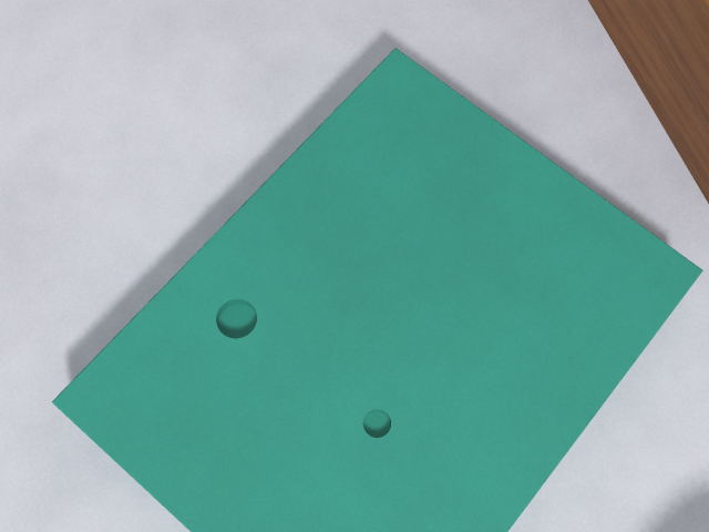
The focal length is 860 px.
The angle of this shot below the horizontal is 71 degrees.
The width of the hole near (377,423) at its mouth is 0.8cm.
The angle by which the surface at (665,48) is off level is 90 degrees.
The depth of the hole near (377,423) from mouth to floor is 0.4cm.
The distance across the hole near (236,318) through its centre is 1.2cm.
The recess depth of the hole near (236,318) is 0.5cm.
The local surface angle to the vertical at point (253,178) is 90 degrees.
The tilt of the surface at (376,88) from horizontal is 0 degrees.
